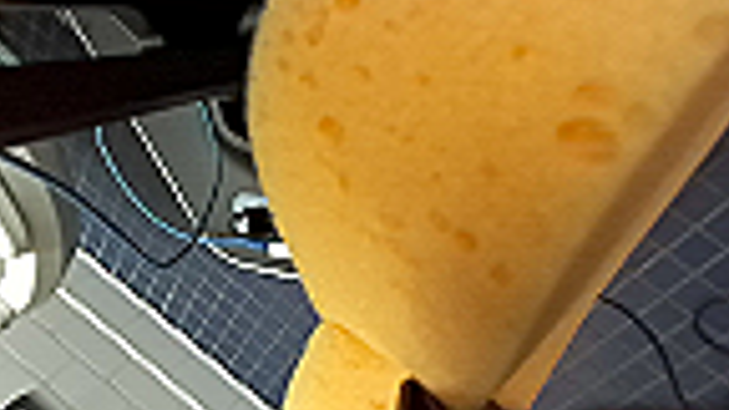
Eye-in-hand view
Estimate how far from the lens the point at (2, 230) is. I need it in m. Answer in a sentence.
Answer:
The distance between the lens and the point at (2, 230) is 0.426 metres.
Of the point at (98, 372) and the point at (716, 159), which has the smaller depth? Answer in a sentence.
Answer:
Looking at the point at (98, 372) and the point at (716, 159), the camera sits closer to the point at (716, 159).
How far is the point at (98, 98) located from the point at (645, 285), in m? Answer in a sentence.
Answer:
The straight-line distance between the point at (98, 98) and the point at (645, 285) is 0.794 metres.
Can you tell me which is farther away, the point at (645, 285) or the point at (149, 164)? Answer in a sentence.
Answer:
In terms of distance to the camera, between the point at (645, 285) and the point at (149, 164) the larger belongs to the point at (645, 285).
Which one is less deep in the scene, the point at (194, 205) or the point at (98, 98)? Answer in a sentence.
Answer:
Comparing how far the point at (194, 205) and the point at (98, 98) are from the camera, the nearer is the point at (98, 98).
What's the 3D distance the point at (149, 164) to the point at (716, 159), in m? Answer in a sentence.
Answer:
Between the point at (149, 164) and the point at (716, 159), the distance is 0.729 metres.
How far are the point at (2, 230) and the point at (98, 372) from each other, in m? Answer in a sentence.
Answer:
The distance from the point at (2, 230) to the point at (98, 372) is 0.664 metres.
